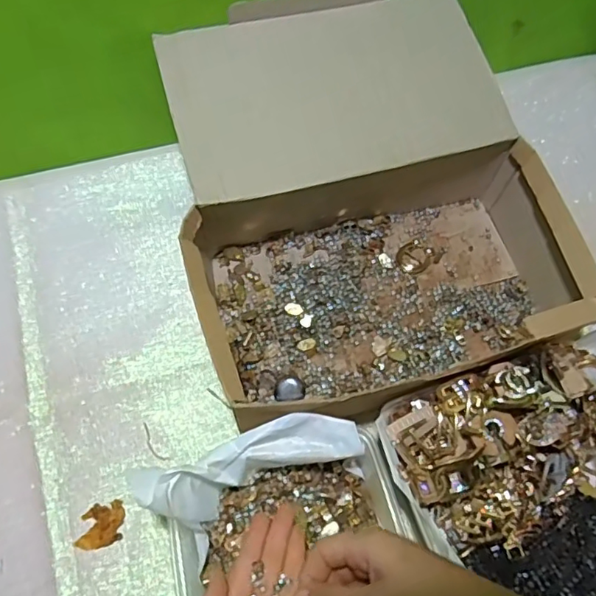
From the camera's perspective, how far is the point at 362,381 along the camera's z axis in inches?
20.15

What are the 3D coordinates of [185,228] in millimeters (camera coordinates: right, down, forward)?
(-95, -59, 469)

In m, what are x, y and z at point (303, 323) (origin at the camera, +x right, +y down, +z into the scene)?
(0.005, 0.025, 0.529)

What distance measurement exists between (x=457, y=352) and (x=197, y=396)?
0.819 ft

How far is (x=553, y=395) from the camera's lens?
440mm

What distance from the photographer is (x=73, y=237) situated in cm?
58.6

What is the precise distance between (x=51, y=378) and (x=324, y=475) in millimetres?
266

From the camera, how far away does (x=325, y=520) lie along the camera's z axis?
0.418 m

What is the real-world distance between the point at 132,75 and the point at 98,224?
0.511ft

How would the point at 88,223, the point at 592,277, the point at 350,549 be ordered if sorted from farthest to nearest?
1. the point at 88,223
2. the point at 592,277
3. the point at 350,549

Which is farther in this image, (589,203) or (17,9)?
(589,203)

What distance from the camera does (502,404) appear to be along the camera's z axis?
416 mm

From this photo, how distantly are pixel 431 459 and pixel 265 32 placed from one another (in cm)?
43.2

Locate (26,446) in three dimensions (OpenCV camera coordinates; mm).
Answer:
(-233, 128, 489)

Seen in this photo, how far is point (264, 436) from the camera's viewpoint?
417mm

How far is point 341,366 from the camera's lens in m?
0.522

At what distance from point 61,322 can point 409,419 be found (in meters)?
0.342

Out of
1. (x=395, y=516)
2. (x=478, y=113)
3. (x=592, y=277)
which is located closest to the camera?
(x=395, y=516)

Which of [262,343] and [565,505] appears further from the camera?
[262,343]

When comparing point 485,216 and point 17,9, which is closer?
point 17,9

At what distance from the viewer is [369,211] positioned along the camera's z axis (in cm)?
58.8

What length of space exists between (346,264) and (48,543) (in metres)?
0.362

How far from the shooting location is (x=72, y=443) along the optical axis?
0.489m
